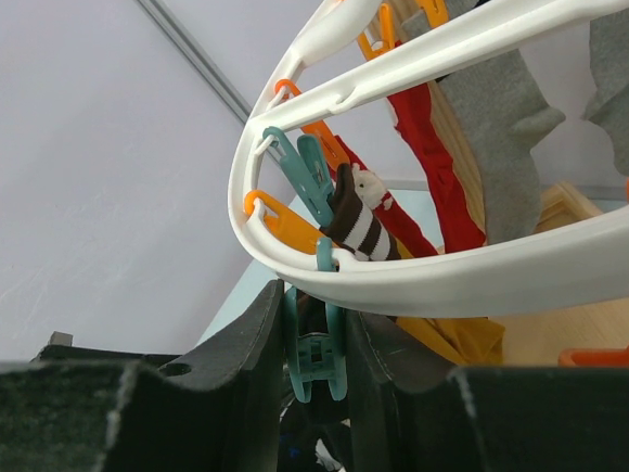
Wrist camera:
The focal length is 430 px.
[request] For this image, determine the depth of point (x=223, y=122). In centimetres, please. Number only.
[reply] 89.9
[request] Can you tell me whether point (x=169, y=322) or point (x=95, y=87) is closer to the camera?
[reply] point (x=95, y=87)
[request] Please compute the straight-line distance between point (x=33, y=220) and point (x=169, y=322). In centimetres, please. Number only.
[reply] 31.9
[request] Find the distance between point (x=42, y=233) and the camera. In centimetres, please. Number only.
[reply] 71.6
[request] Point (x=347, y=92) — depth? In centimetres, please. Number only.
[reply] 16.0
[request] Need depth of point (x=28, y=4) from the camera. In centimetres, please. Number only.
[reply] 66.3
